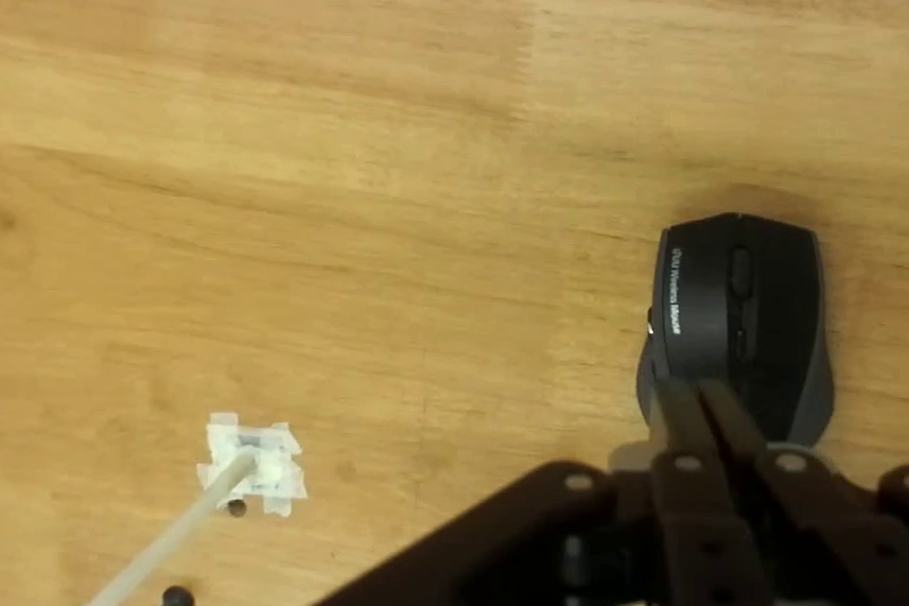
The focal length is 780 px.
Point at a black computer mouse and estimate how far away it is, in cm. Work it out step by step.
Location: (738, 293)
Edge pixels: (650, 309), (824, 338)
Apparent span = √((824 - 650)² + (338 - 309)²) = 176 px
Physical span ≈ 5.9 cm
Depth = focal length × physical span / apparent span = 780 × 5.9 / 176 = 26.1 cm
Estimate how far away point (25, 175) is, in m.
0.319
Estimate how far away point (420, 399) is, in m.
0.322
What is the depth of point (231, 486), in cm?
32.4
